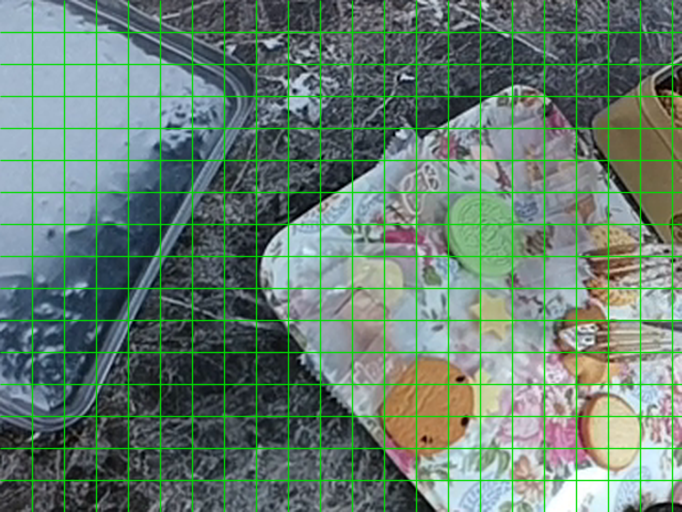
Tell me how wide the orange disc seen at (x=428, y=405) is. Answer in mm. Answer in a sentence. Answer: The span of the orange disc seen at (x=428, y=405) from edge to edge is 37 mm.
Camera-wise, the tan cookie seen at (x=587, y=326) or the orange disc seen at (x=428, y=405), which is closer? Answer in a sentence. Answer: In this photo, of the tan cookie seen at (x=587, y=326) and the orange disc seen at (x=428, y=405), the one closer to the camera is the orange disc.
